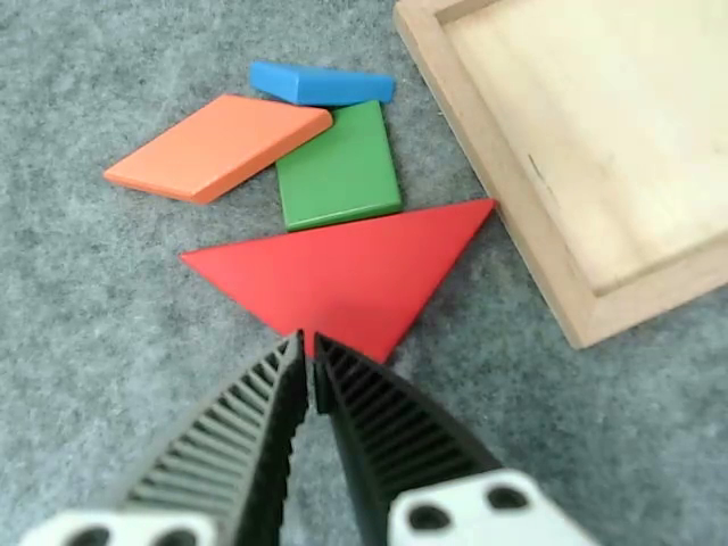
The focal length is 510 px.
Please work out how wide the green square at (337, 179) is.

0.036 metres.

